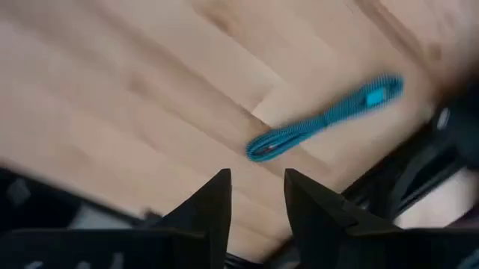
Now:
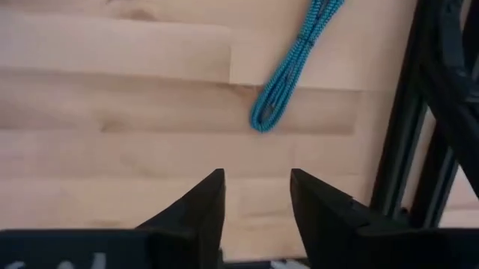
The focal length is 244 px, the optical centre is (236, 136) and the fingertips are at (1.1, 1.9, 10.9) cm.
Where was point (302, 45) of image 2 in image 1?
[318, 122]
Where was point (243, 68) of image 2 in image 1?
[268, 109]
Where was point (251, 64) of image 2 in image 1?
[275, 109]
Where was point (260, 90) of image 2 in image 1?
[268, 130]
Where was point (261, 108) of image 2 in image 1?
[262, 145]
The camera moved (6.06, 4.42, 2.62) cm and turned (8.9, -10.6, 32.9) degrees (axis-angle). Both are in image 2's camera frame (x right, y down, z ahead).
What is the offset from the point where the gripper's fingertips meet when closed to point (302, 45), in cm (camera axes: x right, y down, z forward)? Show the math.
In image 1: (318, 122)
Lens distortion: small
With the camera's turn undone = (318, 122) rotated by (-8.9, 10.6, -32.9) degrees = (356, 100)
Parallax in y = 100 − 45 = 55 px
Pixels from centre = 100 − 136 = -36 px
Depth = (focal length × move down − pixels from centre × move ahead) ÷ parallax = (244 × 4.42 − (-36) × 2.62) ÷ 55 = (1078.48 − (-94.32)) ÷ 55 = 1172.8 ÷ 55 = 21.3 cm
Right of the camera = (x − centre x) × depth ÷ focal length = (302 − 236) × 21.3 ÷ 244 = 5.8 cm
Down from the camera = (y − centre y) × depth ÷ focal length = (45 − 136) × 21.3 ÷ 244 = -7.9 cm
From the fingertips = (right, down, depth) − fingertips = (5.8, -7.9, 21.3) − (1.1, 1.9, 10.9) = (4.7, -9.8, 10.4) cm
Between the fingers? no
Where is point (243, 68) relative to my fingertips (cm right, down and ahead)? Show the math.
In image 1: (268, 109)
Lens distortion: small
With the camera's turn undone = (268, 109) rotated by (-8.9, 10.6, -32.9) degrees = (303, 119)
Parallax in x = 303 − 243 = 60 px
Pixels from centre = 303 − 236 = 67 px
Depth = (focal length × move right − pixels from centre × move ahead) ÷ parallax = (244 × 6.06 − 67 × 2.62) ÷ 60 = (1478.64 − 175.54) ÷ 60 = 1303.1 ÷ 60 = 21.7 cm
Right of the camera = (x − centre x) × depth ÷ focal length = (243 − 236) × 21.7 ÷ 244 = 0.6 cm
Down from the camera = (y − centre y) × depth ÷ focal length = (68 − 136) × 21.7 ÷ 244 = -6.0 cm
From the fingertips = (right, down, depth) − fingertips = (0.6, -6.0, 21.7) − (1.1, 1.9, 10.9) = (-0.5, -7.9, 10.8) cm
Between the fingers? no
